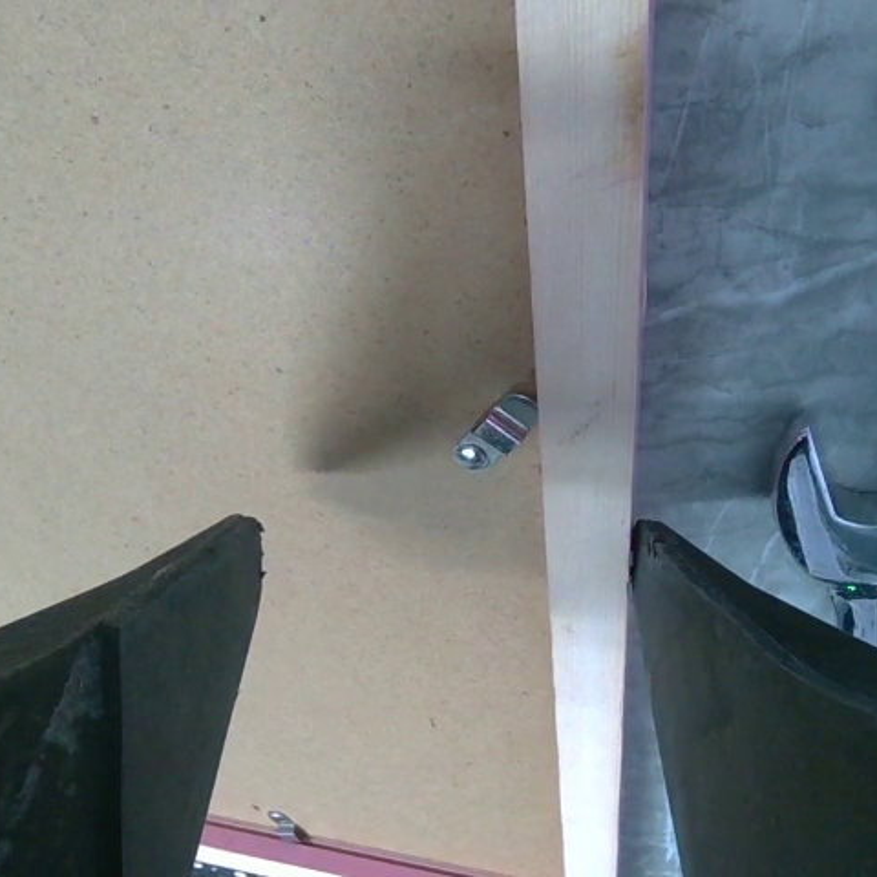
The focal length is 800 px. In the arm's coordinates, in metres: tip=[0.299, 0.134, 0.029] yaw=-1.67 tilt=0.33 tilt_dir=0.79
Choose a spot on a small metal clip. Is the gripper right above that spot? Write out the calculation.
Small metal clip: at (508, 419)
Spot straight below the gripper: (470, 467)
Error right in the image ≈ 0.009 m
Error up in the image ≈ 0.018 m
Image right, in the arm's axes = (cos(yaw), sin(yaw)) = (cos(-1.67), sin(-1.67)) = (-0.099, -0.995)
Image up, in the arm's axes = (-sin(yaw), cos(yaw)) = (0.995, -0.099)
Move = error right × image right + error up × image up = 0.009 × (-0.099, -0.995) + 0.018 × (0.995, -0.099) = (0.017, -0.011) m
Target = tip + move = (0.299, 0.134) + (0.017, -0.011) = (0.316, 0.123) m
Length of the move = √(0.017² + (-0.011)²) = 0.02025 m
Lined up (within 0.02 m)? 0.02025 ≥ 0.02, so no
